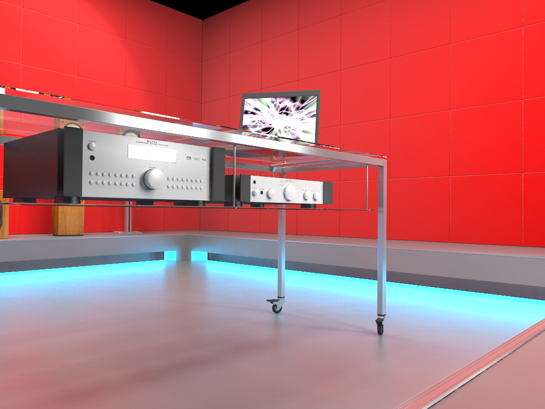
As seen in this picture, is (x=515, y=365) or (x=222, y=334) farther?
(x=222, y=334)

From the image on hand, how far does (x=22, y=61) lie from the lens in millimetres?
4160

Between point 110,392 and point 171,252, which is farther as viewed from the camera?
point 171,252

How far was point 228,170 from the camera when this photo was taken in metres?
5.26

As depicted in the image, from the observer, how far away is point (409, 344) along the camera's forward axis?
168 centimetres

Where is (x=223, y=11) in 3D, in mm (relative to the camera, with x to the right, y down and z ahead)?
(-561, -2191, 5376)

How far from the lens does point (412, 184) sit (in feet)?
12.3

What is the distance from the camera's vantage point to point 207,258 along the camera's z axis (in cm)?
454

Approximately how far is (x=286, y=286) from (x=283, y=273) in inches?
31.4

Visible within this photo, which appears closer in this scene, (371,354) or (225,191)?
(225,191)

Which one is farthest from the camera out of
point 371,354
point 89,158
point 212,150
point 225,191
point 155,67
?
point 155,67

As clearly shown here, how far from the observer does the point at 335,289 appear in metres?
2.86

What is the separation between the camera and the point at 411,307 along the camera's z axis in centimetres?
236

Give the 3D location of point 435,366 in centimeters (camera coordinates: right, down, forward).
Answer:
(50, 50, 144)

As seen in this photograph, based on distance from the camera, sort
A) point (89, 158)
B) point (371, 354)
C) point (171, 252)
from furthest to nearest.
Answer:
point (171, 252)
point (371, 354)
point (89, 158)

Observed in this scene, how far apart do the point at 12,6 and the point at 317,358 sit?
417 cm

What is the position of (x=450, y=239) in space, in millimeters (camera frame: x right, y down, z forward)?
(1335, 262, 3540)

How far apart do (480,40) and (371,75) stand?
2.98 ft

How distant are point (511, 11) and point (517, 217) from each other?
4.68 feet

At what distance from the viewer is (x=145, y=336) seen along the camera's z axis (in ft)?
5.77

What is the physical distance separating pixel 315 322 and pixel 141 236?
252cm

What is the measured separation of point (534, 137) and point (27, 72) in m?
4.12

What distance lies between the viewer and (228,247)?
404 centimetres
